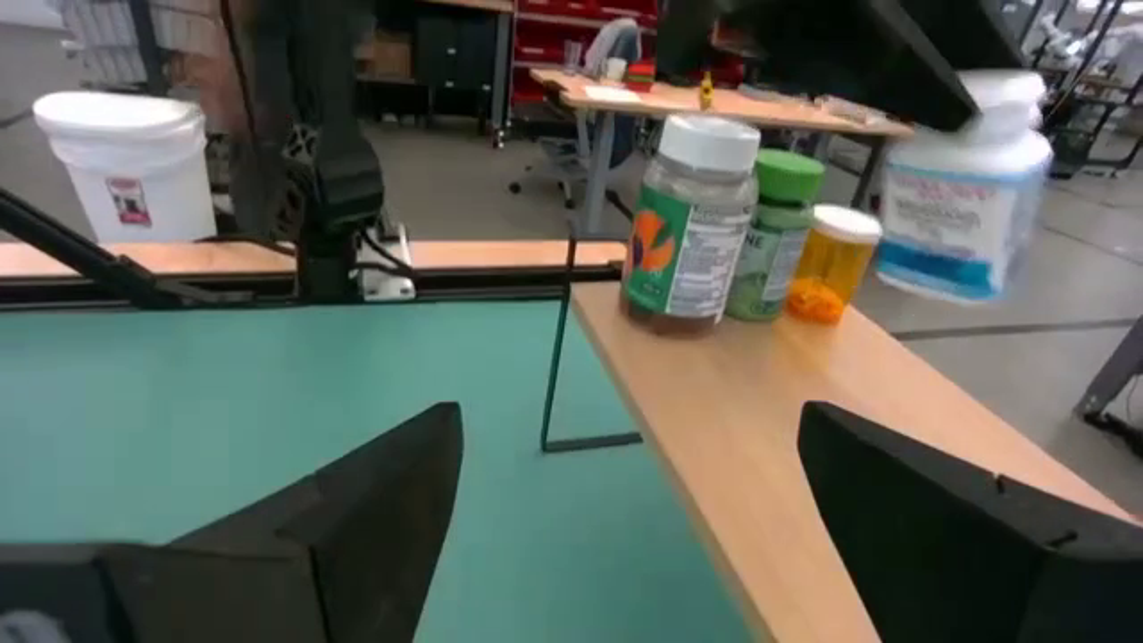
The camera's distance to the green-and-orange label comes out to 295 millimetres.
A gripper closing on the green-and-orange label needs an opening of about 58 millimetres.
